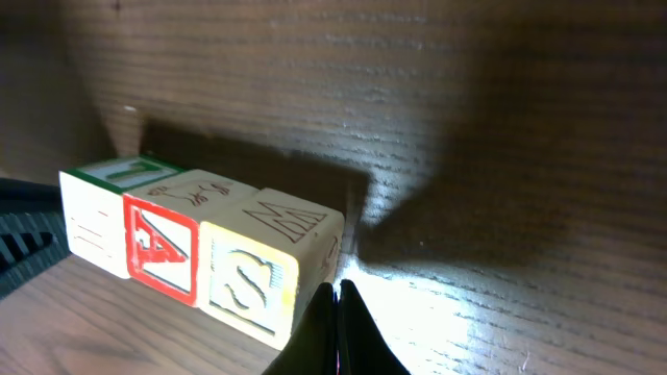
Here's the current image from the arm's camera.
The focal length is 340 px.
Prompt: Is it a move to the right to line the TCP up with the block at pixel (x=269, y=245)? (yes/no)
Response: no

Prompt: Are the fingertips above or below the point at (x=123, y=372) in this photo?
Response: above

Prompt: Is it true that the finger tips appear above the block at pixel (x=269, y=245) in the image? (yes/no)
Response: no

